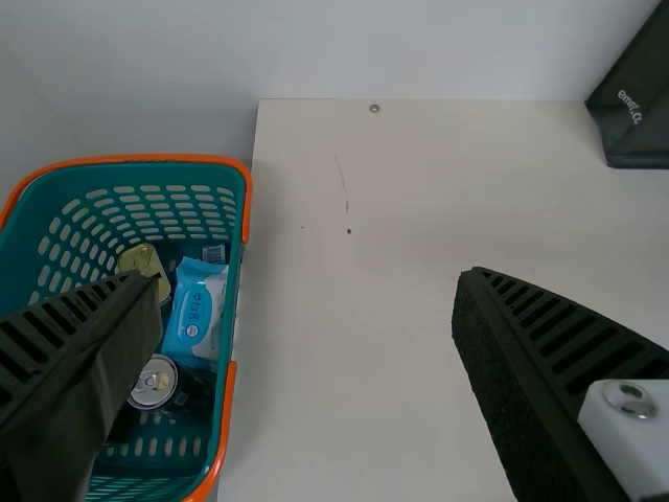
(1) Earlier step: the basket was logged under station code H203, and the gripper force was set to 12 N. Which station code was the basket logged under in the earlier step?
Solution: Station code H203
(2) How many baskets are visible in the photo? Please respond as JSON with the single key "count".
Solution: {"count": 1}
(3) In the actual world, the surface at <346, 73> is how far from the spot at <158, 384>? Answer in mm.
Solution: 446 mm
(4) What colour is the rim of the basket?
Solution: The rim of the basket is orange.
(5) How much further from the camera does the surface at <294, 190> appear to be than the spot at <158, 384>? Answer in mm.
Solution: 123 mm
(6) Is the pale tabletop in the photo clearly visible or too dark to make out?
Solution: Clearly visible
(7) For this photo, is the surface at <604, 129> or the surface at <359, 455> closer to the camera?
Solution: the surface at <359, 455>
(8) Check the photo: how much farther is the surface at <346, 73> than the surface at <441, 407>? Answer in mm.
Solution: 146 mm
